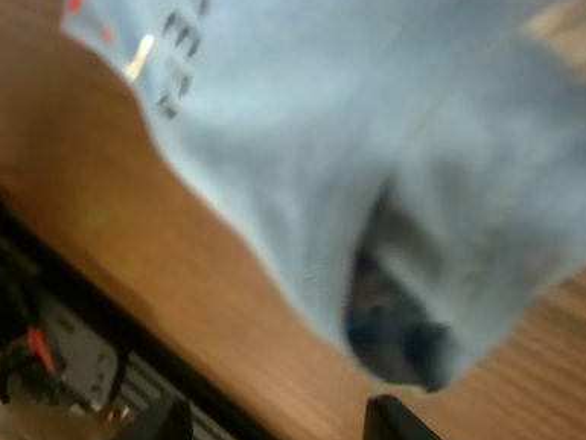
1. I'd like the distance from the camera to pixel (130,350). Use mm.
Roughly 301 millimeters from the viewpoint.
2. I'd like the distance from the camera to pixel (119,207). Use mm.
Roughly 280 millimeters from the viewpoint.
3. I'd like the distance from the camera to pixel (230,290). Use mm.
Roughly 262 millimeters from the viewpoint.
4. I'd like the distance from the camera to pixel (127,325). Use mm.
Roughly 310 millimeters from the viewpoint.
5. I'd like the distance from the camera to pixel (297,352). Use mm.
Roughly 255 millimeters from the viewpoint.
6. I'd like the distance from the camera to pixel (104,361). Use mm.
Roughly 302 millimeters from the viewpoint.
